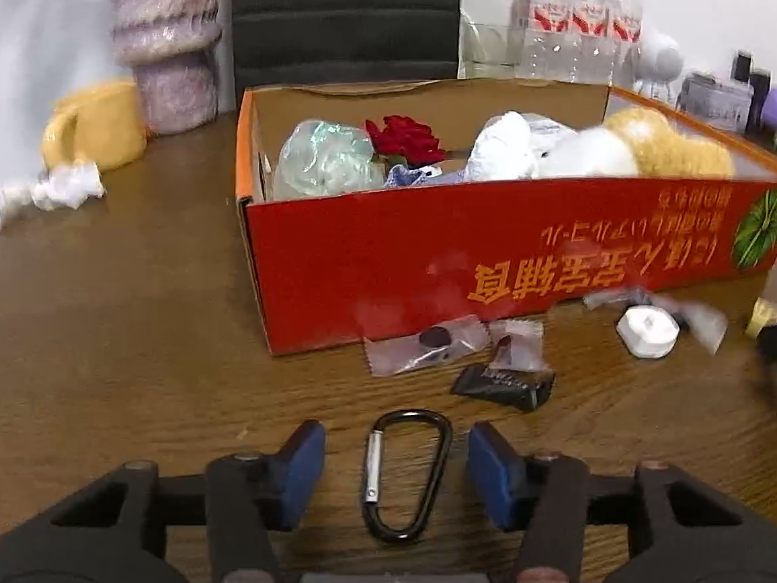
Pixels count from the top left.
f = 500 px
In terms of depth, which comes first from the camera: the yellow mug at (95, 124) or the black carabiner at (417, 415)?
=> The black carabiner.
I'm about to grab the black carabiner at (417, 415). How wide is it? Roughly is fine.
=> Approx. 1 in.
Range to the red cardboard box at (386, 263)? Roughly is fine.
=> Approx. 8 in.
